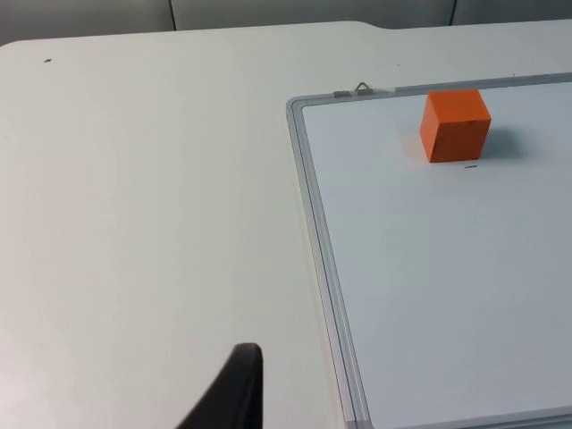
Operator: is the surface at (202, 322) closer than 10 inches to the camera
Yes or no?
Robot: No.
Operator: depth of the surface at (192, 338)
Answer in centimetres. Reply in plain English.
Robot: The z-distance from the camera to the surface at (192, 338) is 42.7 centimetres.
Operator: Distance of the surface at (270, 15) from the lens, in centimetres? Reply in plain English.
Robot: From where the picture was taken, the surface at (270, 15) is about 78.8 centimetres away.
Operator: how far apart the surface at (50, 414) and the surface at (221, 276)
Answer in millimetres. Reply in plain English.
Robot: The estimated distance from the surface at (221, 276) to the surface at (50, 414) is 161 millimetres.
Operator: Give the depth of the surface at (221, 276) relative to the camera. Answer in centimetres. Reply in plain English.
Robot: The camera is separated from the surface at (221, 276) by 46.6 centimetres.
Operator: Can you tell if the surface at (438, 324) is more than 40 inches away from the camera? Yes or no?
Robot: No.
